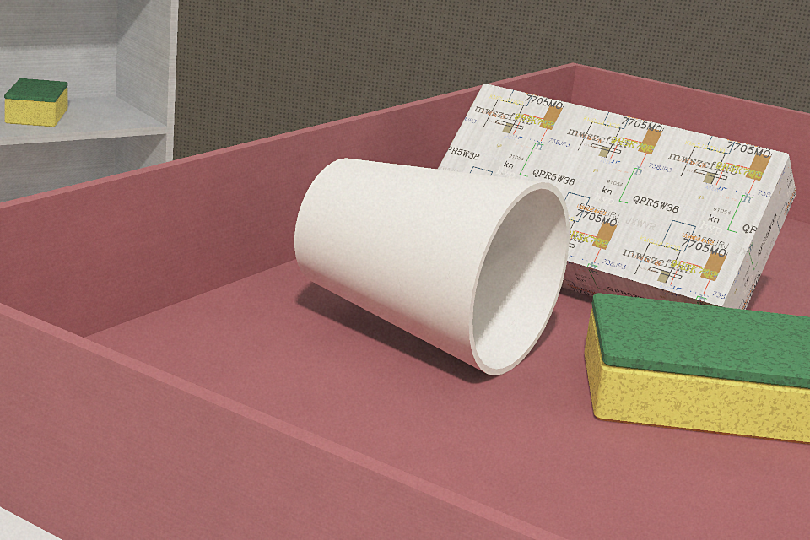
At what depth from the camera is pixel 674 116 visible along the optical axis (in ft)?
3.033

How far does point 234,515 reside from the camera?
0.401 m

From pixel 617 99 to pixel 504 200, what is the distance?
15.77 inches

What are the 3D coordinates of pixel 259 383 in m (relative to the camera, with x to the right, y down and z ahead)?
(-0.064, 0.050, 0.576)

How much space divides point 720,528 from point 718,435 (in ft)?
0.264

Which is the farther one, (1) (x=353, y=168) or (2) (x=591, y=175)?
(2) (x=591, y=175)

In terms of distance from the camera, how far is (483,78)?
3.460m

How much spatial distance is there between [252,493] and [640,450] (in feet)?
0.699

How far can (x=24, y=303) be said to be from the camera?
1.858 ft

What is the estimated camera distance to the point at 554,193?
0.603 m

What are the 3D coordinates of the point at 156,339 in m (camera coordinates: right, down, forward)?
(-0.115, 0.032, 0.609)

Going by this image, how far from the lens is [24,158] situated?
77.75 inches

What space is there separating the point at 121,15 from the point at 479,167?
135.8 cm

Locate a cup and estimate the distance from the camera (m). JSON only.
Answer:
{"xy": [437, 253], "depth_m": 0.573}

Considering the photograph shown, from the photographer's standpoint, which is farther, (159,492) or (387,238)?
(387,238)

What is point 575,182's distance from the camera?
0.708 metres

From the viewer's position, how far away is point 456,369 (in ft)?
2.001

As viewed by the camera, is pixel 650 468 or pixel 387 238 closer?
pixel 650 468
